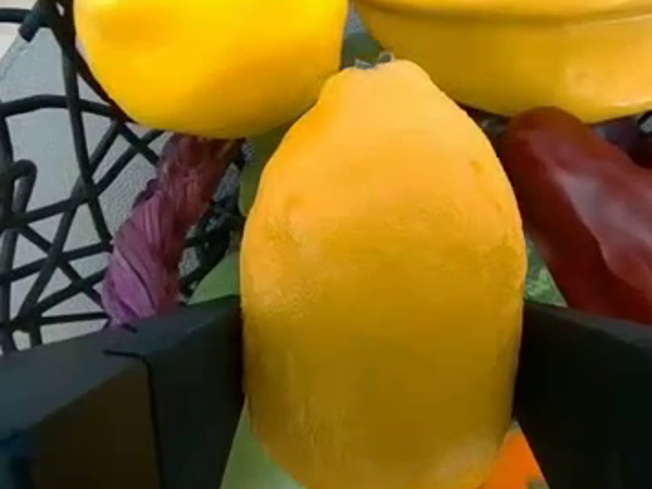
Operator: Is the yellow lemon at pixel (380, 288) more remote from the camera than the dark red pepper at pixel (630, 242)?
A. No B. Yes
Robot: A.
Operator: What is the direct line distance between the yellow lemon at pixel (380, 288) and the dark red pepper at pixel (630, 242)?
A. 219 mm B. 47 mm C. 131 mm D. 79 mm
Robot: D.
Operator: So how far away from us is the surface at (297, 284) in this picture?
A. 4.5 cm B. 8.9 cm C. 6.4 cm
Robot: B.
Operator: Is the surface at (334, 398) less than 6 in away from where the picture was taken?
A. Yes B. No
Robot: A.
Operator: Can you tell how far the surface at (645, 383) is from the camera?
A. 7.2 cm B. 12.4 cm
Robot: A.
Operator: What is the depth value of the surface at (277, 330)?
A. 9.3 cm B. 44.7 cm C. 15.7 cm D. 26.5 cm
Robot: A.
